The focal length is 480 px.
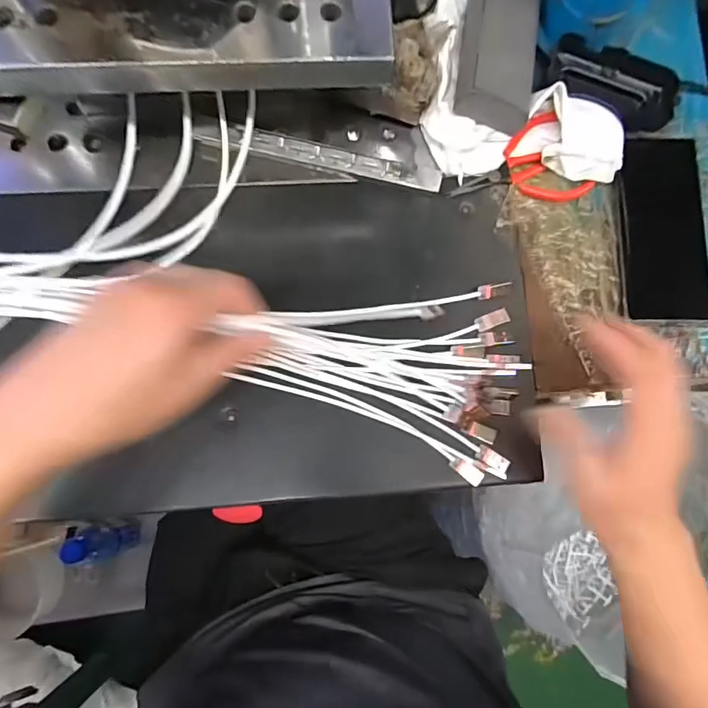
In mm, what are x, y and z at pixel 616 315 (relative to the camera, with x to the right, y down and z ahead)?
(219, -30, 396)

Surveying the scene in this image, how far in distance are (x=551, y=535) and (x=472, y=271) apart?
1.208 feet

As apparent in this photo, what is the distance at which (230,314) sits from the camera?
290 millimetres

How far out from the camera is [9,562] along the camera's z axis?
875mm

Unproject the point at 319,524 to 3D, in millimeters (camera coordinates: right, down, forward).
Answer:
(-37, 190, 519)

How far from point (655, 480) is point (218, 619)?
1.291ft

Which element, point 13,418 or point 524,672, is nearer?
point 13,418

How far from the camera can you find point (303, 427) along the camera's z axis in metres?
0.546

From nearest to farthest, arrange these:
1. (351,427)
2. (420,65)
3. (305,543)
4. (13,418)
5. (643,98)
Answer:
(13,418) → (420,65) → (643,98) → (305,543) → (351,427)

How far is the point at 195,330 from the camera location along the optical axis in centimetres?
27.5

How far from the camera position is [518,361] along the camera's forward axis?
0.382 meters

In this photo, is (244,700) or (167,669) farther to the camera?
(167,669)

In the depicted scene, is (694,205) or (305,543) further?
(305,543)

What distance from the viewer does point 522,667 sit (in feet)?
3.691

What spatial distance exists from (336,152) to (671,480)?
0.345 m

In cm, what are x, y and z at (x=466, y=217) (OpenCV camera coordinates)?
(9.6, -11.2, 41.3)

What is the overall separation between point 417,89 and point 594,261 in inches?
7.76

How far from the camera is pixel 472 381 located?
1.208ft

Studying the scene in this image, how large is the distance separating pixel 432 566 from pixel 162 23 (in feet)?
1.711

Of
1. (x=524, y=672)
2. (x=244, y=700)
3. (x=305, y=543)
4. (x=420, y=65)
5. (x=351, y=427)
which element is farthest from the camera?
(x=524, y=672)

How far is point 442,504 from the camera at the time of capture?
0.917m

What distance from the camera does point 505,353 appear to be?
1.253ft

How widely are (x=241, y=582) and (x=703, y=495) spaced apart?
0.681 m
